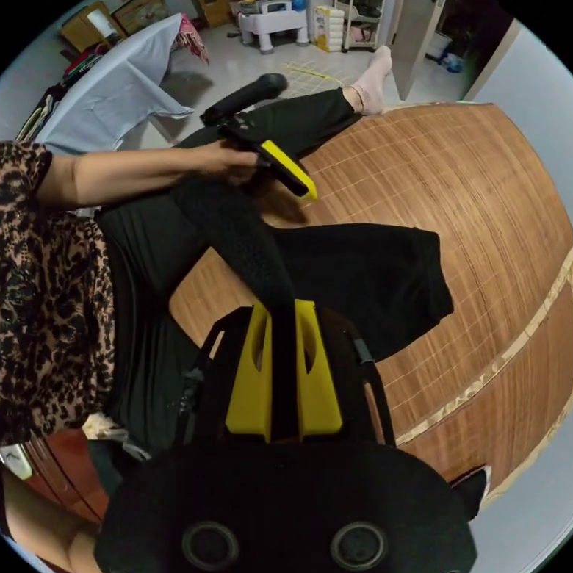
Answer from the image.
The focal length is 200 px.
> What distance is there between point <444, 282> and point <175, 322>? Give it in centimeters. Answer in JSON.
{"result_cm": 68.6}
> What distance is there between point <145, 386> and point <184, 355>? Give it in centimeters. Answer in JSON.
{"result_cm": 12.5}
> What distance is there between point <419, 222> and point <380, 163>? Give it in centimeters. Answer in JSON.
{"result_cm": 18.8}
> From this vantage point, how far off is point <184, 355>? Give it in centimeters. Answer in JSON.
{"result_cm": 45.5}
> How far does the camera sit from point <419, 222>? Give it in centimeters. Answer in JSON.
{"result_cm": 44.8}
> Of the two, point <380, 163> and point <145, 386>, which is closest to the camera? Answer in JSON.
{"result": "point <145, 386>"}
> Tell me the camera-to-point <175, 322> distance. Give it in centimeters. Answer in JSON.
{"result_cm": 50.2}
